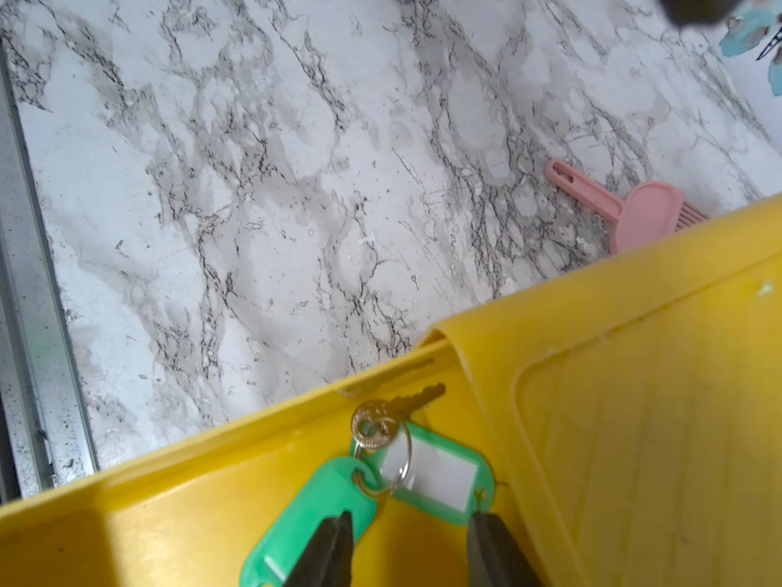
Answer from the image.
Looking at the wrist camera feed, what's the up/down separation between the drawer at (126,580) and the gripper's pointing line? Measure in centimetres. Roughly is fine.
You need 3 cm down.

Where does the drawer at (126,580) sit laterally compared with the fingertips? Measure in centimetres. Roughly is fine.
Maybe 8 cm to the left.

How much distance separates the camera from the drawer at (126,580)? Measure in centimetres. Roughly is fine.
About 12 cm.

